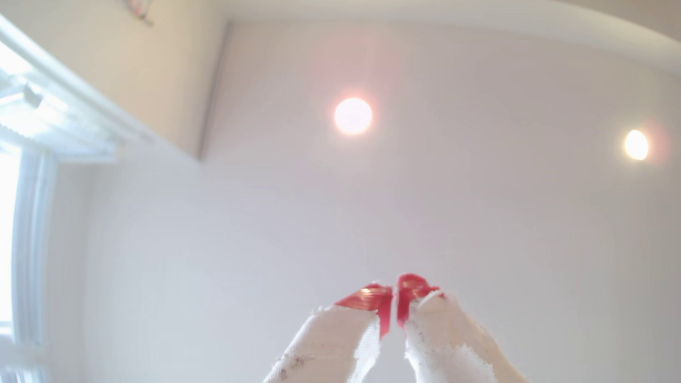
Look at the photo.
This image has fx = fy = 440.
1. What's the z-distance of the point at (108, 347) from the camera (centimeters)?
76.7 cm
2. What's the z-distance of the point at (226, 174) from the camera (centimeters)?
78.1 cm
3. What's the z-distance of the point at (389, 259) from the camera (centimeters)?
73.6 cm
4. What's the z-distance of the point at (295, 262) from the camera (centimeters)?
74.9 cm
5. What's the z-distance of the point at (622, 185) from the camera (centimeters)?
71.1 cm
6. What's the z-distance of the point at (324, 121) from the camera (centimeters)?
77.7 cm
